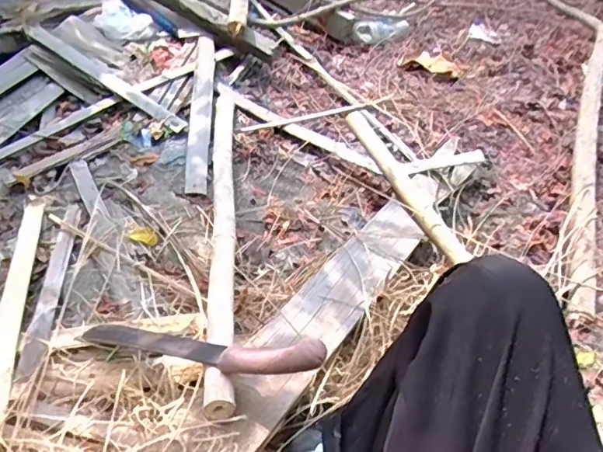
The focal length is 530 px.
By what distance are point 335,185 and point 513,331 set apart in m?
0.812

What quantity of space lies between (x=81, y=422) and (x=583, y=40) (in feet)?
6.883

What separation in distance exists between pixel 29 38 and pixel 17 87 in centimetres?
15.5

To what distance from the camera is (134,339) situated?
0.766 meters

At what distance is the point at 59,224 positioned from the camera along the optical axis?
992 mm

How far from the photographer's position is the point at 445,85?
1.611 meters

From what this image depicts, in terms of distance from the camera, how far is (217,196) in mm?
989

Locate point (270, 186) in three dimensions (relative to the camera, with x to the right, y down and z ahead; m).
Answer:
(-0.068, -0.087, 1.179)

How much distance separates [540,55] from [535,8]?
0.596m

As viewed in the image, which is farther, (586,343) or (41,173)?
(41,173)

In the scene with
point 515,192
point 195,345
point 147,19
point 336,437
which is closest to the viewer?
point 336,437

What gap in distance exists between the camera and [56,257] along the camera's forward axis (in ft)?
3.088

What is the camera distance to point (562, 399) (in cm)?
39.5

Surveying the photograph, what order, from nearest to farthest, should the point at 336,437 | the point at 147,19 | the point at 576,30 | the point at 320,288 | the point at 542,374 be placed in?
1. the point at 542,374
2. the point at 336,437
3. the point at 320,288
4. the point at 147,19
5. the point at 576,30

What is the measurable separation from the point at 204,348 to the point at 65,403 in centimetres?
23.7

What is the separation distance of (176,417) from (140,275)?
13.31 inches

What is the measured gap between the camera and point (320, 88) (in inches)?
60.10

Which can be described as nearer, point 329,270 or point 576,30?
point 329,270

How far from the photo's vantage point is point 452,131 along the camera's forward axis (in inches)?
53.68

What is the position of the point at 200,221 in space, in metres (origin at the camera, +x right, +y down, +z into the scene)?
(-0.201, -0.009, 1.063)

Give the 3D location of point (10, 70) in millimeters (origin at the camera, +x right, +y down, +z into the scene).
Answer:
(-685, -367, 1252)

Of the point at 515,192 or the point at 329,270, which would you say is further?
the point at 515,192

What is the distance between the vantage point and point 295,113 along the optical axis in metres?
1.401
